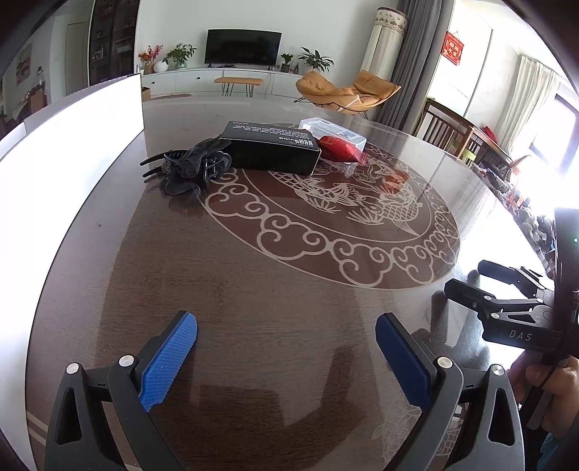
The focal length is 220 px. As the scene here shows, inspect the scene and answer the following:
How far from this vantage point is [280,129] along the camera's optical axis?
9.16 inches

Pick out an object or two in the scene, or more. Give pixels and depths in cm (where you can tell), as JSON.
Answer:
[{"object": "clear plastic lidded container", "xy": [338, 128]}, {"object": "fabric flower", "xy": [195, 166], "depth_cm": 16.6}, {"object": "red pouch", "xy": [340, 146], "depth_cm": 24.0}, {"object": "black box", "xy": [271, 148], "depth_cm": 20.7}]

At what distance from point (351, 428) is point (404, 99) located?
283.9cm

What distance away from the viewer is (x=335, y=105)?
58.60 inches

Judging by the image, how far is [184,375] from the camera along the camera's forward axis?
9.7 cm

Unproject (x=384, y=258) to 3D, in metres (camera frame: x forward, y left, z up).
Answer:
(0.177, -0.086, -0.006)

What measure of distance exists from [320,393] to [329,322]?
0.147ft

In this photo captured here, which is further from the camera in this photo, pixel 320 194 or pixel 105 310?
pixel 320 194

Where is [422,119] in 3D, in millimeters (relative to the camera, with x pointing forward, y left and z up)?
(1773, -1525, 1453)

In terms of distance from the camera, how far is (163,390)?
6.7cm

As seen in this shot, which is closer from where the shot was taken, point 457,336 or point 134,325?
point 134,325

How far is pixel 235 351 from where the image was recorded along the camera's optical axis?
112 mm

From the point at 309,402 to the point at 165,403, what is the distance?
7.7cm

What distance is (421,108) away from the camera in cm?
171.5

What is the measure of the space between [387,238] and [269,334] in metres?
0.142

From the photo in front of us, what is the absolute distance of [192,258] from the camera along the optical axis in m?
0.144

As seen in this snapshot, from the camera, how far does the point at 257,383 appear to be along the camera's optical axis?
0.102 m

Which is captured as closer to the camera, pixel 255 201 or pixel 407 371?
pixel 407 371
